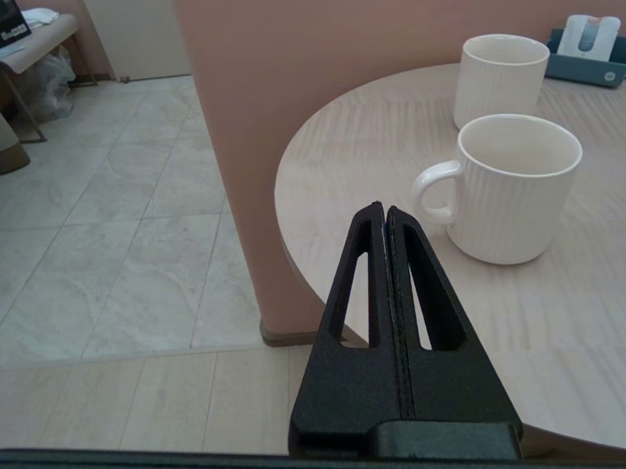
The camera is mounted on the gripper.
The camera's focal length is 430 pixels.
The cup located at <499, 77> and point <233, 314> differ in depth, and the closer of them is the cup located at <499, 77>.
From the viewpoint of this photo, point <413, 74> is 613 mm away.
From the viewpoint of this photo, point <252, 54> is 624 mm away.
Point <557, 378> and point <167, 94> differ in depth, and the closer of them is point <557, 378>.
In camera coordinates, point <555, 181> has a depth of 276 mm.
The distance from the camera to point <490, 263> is 338 mm.
